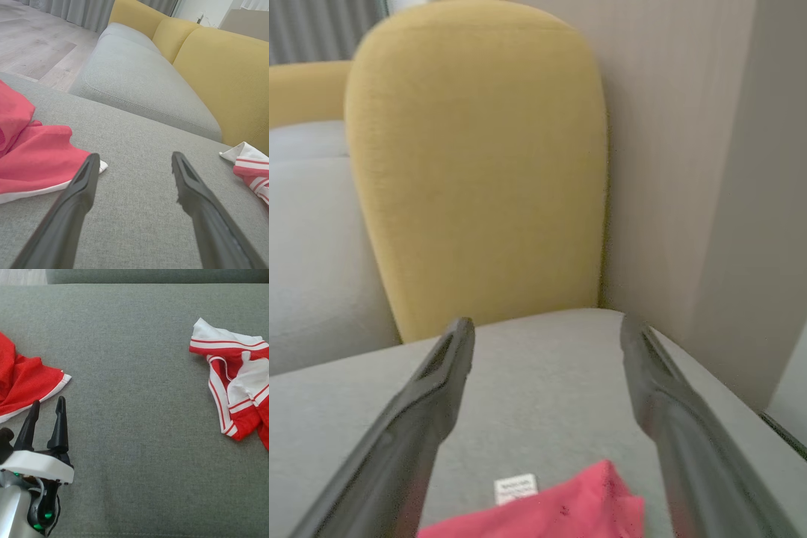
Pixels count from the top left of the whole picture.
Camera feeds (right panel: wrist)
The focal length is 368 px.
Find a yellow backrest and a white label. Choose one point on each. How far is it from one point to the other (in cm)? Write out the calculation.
Yellow backrest: at (474, 171), depth ~ 40.0 cm
White label: at (516, 489), depth ~ 23.8 cm
Offset across the image ~ 26.8 cm
Depth offset = 40.0 - 23.8 = 16.2 cm
Total distance = sqrt(offset across the image**2 + depth offset**2) = sqrt(26.8**2 + 16.2**2) = 31.3 cm
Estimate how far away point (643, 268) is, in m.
0.49
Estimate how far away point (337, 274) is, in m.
0.56
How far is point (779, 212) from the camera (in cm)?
39.7
